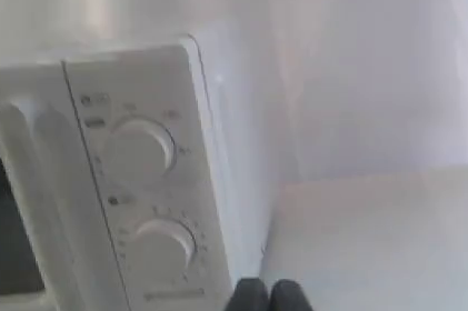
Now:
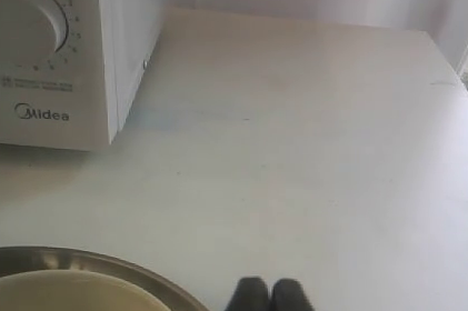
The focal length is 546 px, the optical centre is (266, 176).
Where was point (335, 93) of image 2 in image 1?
[450, 240]
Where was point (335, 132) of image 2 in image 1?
[458, 283]
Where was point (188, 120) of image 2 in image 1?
[309, 294]
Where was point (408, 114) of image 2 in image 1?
out of view
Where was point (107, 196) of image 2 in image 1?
out of view
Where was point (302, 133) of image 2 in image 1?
[425, 290]
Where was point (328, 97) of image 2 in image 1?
[443, 245]
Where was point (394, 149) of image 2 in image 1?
out of view
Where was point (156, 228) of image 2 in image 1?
out of view
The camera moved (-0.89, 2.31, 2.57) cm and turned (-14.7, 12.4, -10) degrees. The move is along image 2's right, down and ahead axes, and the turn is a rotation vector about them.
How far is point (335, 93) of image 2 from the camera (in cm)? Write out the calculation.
Same point in image 1: (450, 240)
Lens distortion: small
Corrected for the turn = (450, 240) rotated by (14.7, -12.4, 10) degrees = (324, 119)
Parallax in y = 119 − 93 = 26 px
Pixels from centre = 119 − 176 = -57 px
Depth = (focal length × move down − pixels from centre × move ahead) ÷ parallax = (546 × 2.31 − (-57) × 2.57) ÷ 26 = (1261.26 − (-146.49)) ÷ 26 = 1407.75 ÷ 26 = 54.1 cm
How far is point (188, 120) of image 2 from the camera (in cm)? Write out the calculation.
Same point in image 1: (309, 294)
Lens distortion: small
Corrected for the turn = (309, 294) rotated by (14.7, -12.4, 10) degrees = (182, 148)
Parallax in y = 148 − 120 = 28 px
Pixels from centre = 148 − 176 = -28 px
Depth = (focal length × move down − pixels from centre × move ahead) ÷ parallax = (546 × 2.31 − (-28) × 2.57) ÷ 28 = (1261.26 − (-71.96)) ÷ 28 = 1333.22 ÷ 28 = 47.6 cm
